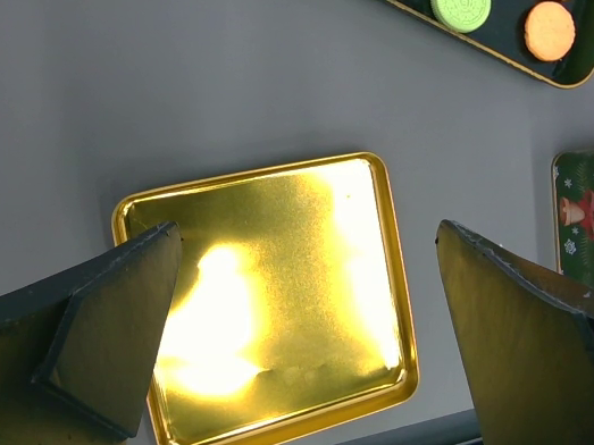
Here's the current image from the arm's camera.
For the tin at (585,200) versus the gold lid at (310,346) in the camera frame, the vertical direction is up.
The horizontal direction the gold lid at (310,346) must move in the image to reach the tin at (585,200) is right.
